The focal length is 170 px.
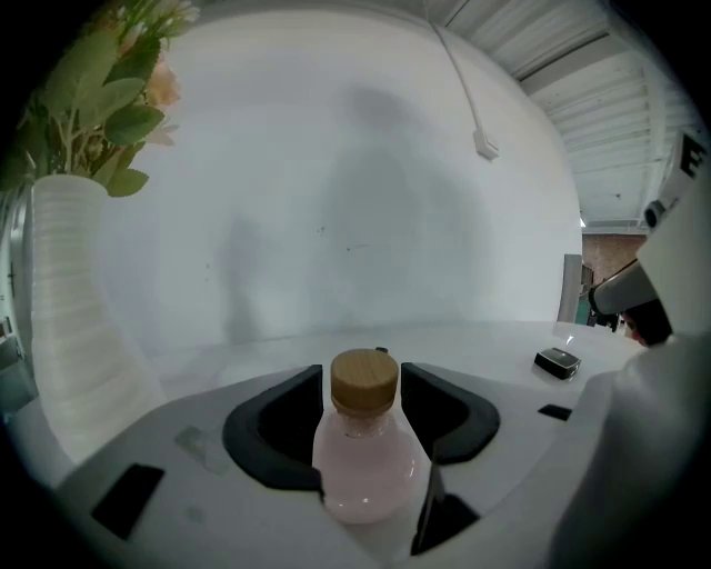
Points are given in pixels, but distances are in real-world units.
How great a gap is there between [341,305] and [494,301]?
19.49 inches

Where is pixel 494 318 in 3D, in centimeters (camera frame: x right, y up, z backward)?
(45.7, -11.8, -46.5)

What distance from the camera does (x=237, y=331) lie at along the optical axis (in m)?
0.299

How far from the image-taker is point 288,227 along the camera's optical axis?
30.6 centimetres

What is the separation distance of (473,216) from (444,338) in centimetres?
36.0

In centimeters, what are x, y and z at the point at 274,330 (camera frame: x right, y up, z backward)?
(-17.3, -9.9, -32.0)

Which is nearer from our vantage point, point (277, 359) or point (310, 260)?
point (277, 359)

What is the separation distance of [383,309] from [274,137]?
0.453 m

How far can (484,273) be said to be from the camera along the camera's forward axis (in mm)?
438

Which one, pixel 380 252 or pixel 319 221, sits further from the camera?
pixel 380 252

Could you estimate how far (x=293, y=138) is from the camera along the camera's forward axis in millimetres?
281

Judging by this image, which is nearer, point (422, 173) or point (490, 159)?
point (422, 173)

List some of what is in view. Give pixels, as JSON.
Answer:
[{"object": "small container", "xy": [361, 468]}]

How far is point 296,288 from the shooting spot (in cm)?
32.3

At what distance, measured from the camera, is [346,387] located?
0.066 meters

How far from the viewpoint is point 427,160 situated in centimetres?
36.2

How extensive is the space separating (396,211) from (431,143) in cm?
25.0

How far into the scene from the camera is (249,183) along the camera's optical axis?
27.3cm
